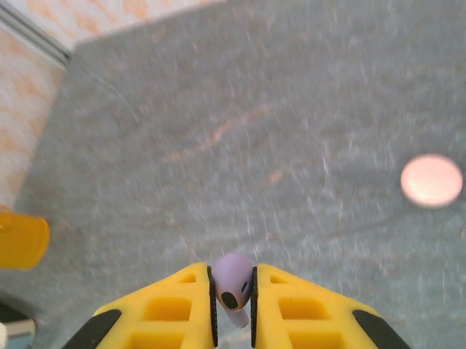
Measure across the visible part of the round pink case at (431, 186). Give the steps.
Physical size ≈ 5.1 cm
Edge pixels: (431, 154), (431, 207)
Size in pixels = 207 - 154 = 53 px
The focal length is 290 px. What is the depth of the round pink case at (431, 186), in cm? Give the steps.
Distance = focal length × physical size / size in pixels = 290 × 5.1 / 53 = 27.9 cm
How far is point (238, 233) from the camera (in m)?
0.349
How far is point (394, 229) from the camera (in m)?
0.281
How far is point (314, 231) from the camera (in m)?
0.312
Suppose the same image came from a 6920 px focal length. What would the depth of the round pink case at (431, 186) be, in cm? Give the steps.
Distance = focal length × physical size / size in pixels = 6920 × 5.1 / 53 = 665.9 cm
